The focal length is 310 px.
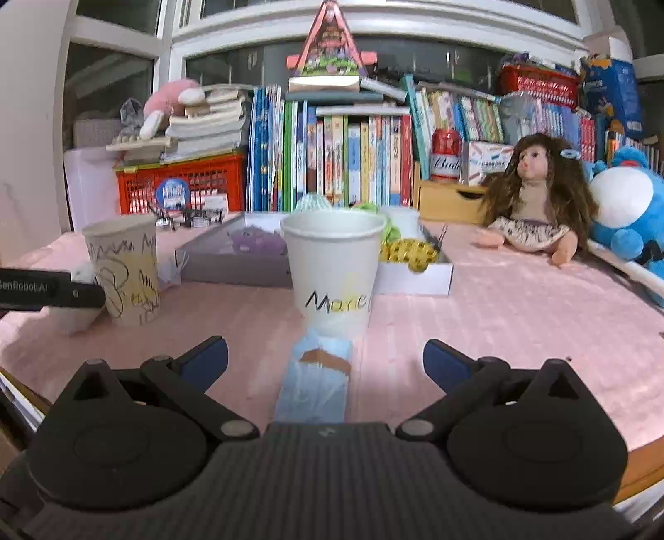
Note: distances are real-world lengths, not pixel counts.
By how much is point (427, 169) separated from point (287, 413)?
62.3 centimetres

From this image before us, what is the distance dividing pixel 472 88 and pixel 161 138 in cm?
73.1

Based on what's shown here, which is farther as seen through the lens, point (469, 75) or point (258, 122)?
point (469, 75)

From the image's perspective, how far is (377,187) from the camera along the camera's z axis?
0.671 metres

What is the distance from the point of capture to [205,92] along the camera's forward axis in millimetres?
612

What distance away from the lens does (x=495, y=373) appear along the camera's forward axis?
7.5cm

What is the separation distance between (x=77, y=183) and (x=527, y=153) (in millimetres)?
966

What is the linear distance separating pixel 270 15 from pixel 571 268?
0.960 meters

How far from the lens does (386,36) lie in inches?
27.05

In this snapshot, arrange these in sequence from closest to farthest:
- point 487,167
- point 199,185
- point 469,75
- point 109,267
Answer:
point 109,267
point 487,167
point 199,185
point 469,75

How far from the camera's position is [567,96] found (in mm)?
508

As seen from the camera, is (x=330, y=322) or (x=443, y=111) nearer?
(x=330, y=322)

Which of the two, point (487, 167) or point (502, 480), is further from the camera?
point (487, 167)

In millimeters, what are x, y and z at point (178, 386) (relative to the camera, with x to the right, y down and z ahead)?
(-39, 32, 69)

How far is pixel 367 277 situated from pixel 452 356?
0.352 ft

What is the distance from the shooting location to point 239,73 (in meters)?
0.860

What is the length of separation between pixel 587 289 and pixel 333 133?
22.45 inches

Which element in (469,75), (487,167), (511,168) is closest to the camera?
(511,168)

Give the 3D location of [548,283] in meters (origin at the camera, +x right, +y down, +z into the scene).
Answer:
(0.284, 0.025, 0.325)

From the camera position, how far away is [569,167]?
382 millimetres

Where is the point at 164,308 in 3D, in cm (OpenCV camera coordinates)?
(-15.8, 4.3, 26.9)

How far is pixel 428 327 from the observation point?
0.247 metres

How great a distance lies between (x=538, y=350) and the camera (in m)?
0.205
